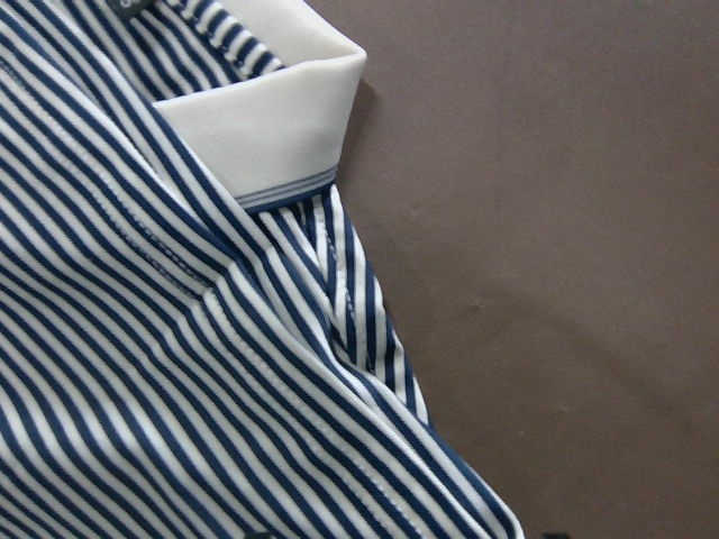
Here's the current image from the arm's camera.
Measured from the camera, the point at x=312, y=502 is 0.158 metres away.
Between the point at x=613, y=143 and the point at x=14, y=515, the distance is 0.226 metres.
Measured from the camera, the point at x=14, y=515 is 0.166 metres away.
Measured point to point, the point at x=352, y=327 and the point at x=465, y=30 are 0.103 metres apart.
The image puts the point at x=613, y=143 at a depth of 0.165 metres.
